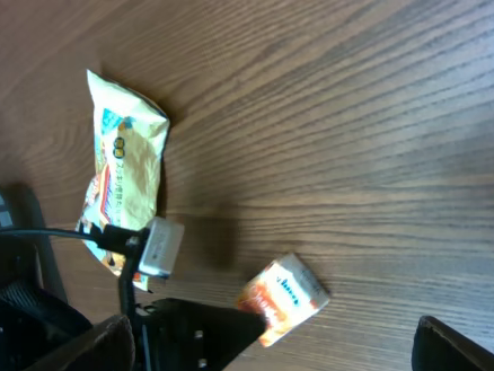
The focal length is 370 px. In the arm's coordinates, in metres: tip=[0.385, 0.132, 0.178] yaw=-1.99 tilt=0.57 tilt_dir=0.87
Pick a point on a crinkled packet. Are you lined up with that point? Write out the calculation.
Crinkled packet: at (130, 118)
Going straight down, the gripper lands at: (416, 190)
Error right in the image: about -0.246 m
Error up in the image: about 0.040 m
Image right, in the arm's axes = (cos(yaw), sin(yaw)) = (cos(-1.99), sin(-1.99)) = (-0.407, -0.913)
Image up, in the arm's axes = (-sin(yaw), cos(yaw)) = (0.913, -0.407)
Move = error right * image right + error up * image up = -0.246 * (-0.407, -0.913) + 0.040 * (0.913, -0.407) = (0.137, 0.208) m
Target = tip + move = (0.385, 0.132) + (0.137, 0.208) = (0.522, 0.340) m
Distance to move = sqrt(0.137^2 + 0.208^2) = 0.249 m
Lined up (within 0.02 m)? 0.249 >= 0.02, so no
